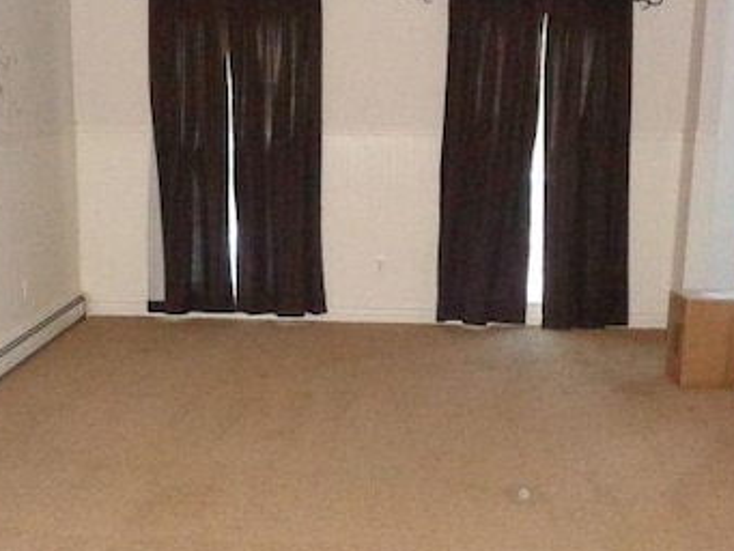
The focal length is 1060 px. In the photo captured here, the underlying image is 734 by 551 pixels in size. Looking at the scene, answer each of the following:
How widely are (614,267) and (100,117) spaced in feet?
9.94

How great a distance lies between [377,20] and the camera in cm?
588

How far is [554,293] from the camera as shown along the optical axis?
5.97m

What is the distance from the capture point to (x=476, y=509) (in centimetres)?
350

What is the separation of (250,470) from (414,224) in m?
2.61

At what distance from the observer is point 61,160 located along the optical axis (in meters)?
5.78

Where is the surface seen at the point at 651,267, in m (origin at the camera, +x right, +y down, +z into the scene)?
(1.61, -0.04, 6.12)

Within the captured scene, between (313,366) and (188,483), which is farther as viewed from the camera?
(313,366)

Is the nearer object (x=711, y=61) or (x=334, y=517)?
(x=334, y=517)

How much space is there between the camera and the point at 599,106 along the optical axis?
582 cm

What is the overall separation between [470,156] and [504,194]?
29 centimetres

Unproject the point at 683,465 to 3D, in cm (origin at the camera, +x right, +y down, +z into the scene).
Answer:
(116, 70, 393)

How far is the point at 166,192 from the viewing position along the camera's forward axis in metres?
5.93

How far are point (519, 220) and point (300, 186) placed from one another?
4.04 ft

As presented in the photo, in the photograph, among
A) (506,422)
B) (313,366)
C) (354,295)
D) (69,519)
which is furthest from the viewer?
(354,295)

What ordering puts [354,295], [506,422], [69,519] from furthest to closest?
1. [354,295]
2. [506,422]
3. [69,519]

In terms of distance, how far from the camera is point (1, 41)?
4857 mm

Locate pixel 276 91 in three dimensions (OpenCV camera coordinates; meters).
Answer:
(-0.50, -1.01, 5.82)

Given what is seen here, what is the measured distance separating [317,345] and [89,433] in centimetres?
171

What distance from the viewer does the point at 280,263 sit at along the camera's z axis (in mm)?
5991

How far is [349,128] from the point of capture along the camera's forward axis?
5.99 m

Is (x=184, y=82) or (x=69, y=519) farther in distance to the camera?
(x=184, y=82)

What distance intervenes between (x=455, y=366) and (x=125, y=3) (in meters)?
2.73
